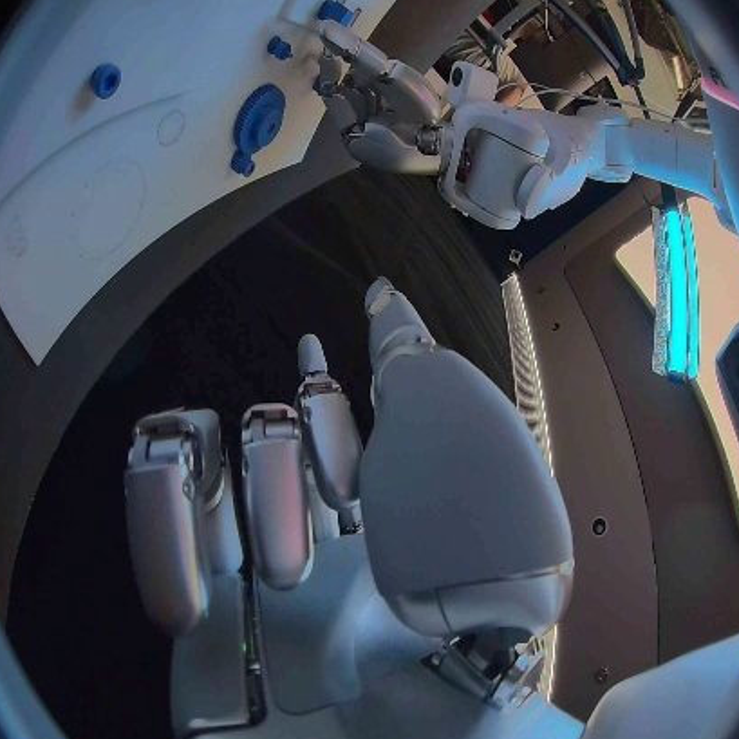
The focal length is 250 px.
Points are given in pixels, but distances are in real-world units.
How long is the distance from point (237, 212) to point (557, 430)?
65.24 inches

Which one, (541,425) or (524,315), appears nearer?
(541,425)

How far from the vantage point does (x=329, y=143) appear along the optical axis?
0.394 metres

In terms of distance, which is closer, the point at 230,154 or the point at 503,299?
the point at 230,154

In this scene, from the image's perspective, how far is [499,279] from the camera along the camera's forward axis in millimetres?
2301

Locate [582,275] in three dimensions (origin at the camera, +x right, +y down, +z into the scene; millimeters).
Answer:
(1810, -681, 1547)

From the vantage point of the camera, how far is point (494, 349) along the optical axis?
5.408ft

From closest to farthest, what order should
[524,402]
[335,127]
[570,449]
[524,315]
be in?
1. [335,127]
2. [570,449]
3. [524,402]
4. [524,315]

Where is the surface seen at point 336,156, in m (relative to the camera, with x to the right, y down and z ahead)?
(-0.073, -0.379, 0.463)

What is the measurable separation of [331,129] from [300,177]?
0.091 meters

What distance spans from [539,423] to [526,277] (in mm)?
1409

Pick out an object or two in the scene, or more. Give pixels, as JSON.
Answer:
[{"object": "lit teal panel", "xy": [678, 289]}]

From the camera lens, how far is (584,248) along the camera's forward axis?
1657 millimetres

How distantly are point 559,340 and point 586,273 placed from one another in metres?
0.650

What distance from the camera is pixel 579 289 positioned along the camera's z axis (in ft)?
4.995

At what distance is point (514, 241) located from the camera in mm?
2097

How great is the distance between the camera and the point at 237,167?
19.4 cm

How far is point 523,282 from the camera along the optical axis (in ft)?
6.935
